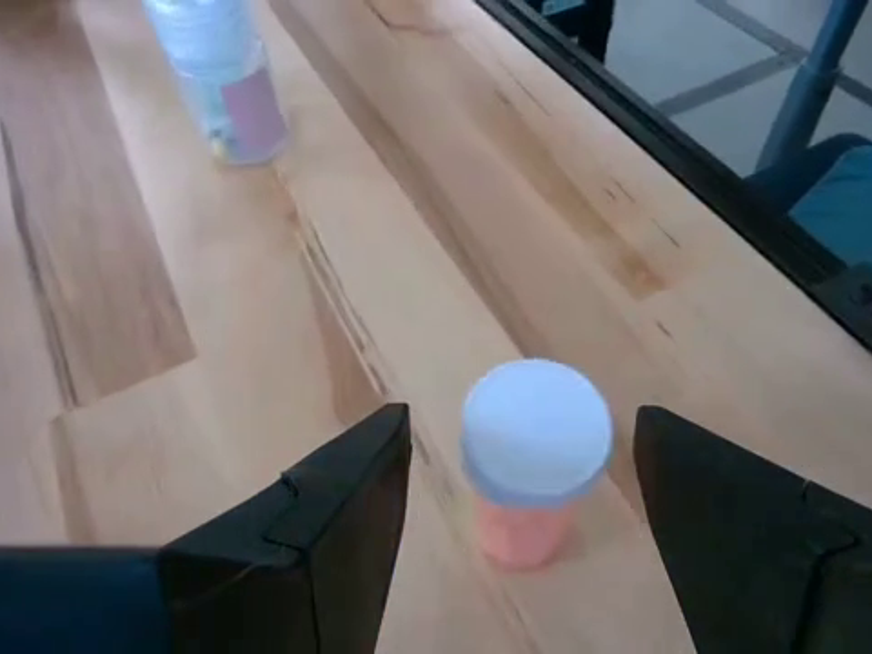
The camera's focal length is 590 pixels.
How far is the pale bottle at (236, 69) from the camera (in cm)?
20.9
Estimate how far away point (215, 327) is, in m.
0.187
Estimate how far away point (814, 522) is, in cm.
6.5
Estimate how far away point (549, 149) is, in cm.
23.5
